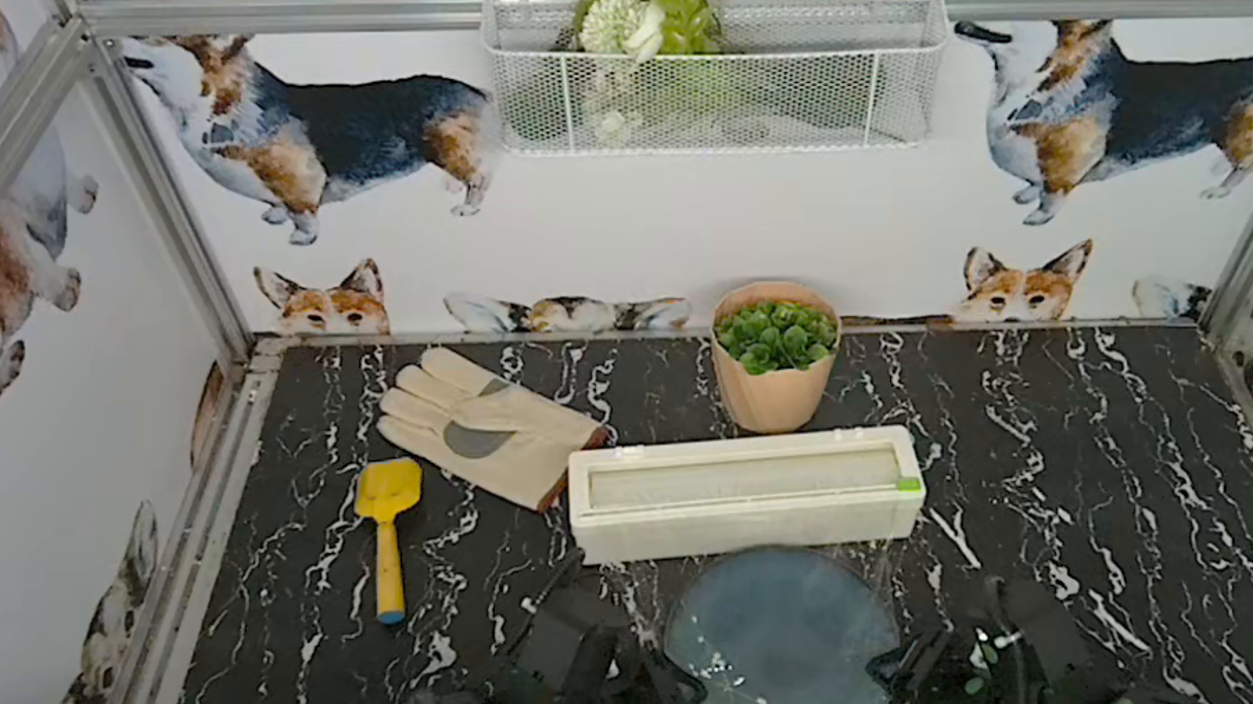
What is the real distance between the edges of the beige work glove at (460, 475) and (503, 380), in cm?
12.3
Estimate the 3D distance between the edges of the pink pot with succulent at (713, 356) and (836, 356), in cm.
12.4
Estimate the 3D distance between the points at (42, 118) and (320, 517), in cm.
44.3
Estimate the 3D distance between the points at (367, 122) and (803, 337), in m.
0.492
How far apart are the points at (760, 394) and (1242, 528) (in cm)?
51.4
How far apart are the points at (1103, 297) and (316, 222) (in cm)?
93.0
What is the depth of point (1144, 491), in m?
1.097
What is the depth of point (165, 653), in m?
1.005
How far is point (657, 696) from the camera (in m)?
0.800
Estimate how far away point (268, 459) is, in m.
1.130
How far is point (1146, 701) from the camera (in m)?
0.668
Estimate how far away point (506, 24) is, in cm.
93.7
